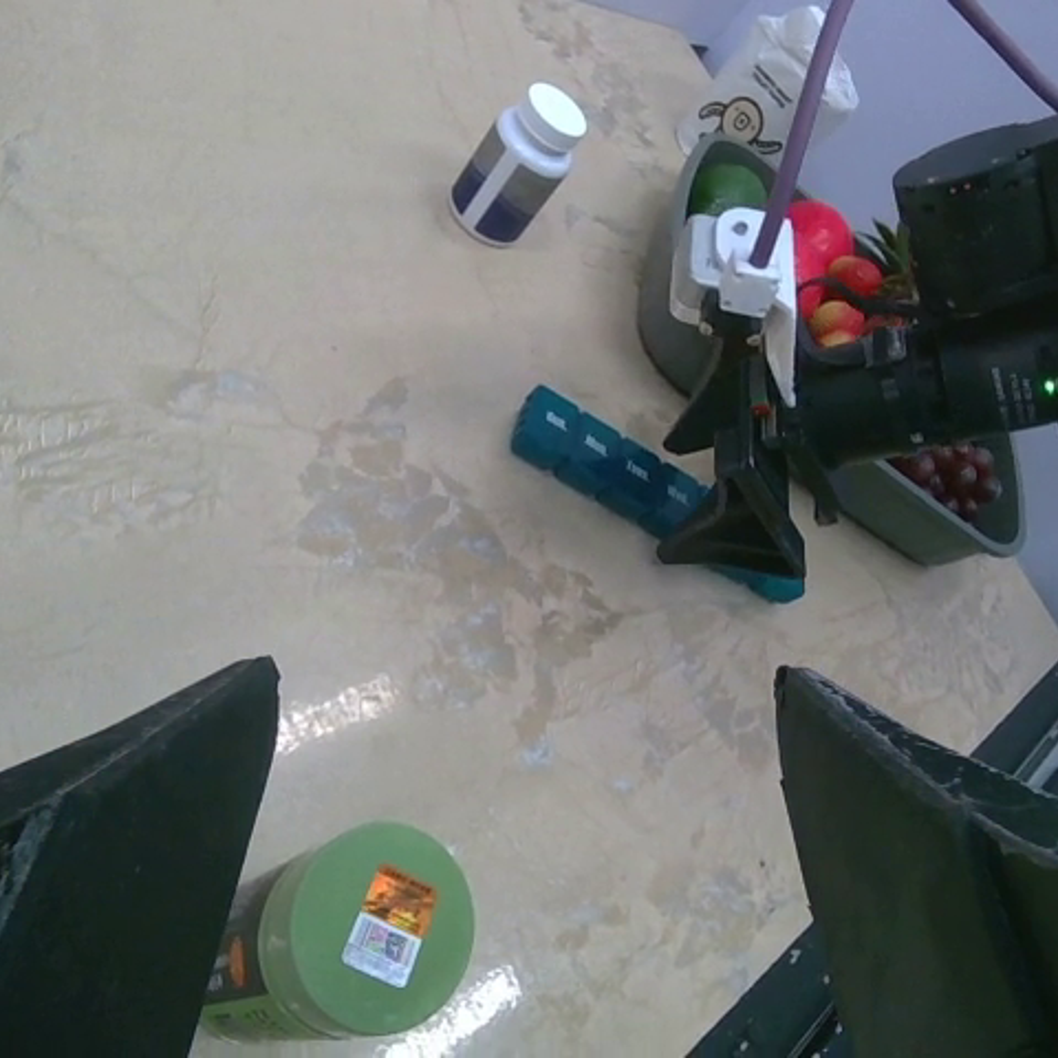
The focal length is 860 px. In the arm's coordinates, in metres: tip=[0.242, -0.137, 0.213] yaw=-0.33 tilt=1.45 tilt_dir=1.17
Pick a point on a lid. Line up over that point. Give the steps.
Lid: pixel (547, 111)
Where the gripper would land: (227, 887)
Gap right in the image ≈ 0.066 m
Gap up in the image ≈ 0.394 m
Image right, in the arm's axes = (cos(yaw), sin(yaw)) = (cos(-0.33), sin(-0.33)) = (0.946, -0.324)
Image up, in the arm's axes = (-sin(yaw), cos(yaw)) = (0.324, 0.946)
Move = gap right × image right + gap up × image up = 0.066 × (0.946, -0.324) + 0.394 × (0.324, 0.946) = (0.190, 0.351) m
Target = tip + move = (0.242, -0.137) + (0.190, 0.351) = (0.432, 0.214) m
Distance to move = √(0.190² + 0.351²) = 0.399 m
Lined up to begin with (within 0.02 m)? 0.399 ≥ 0.02, so no
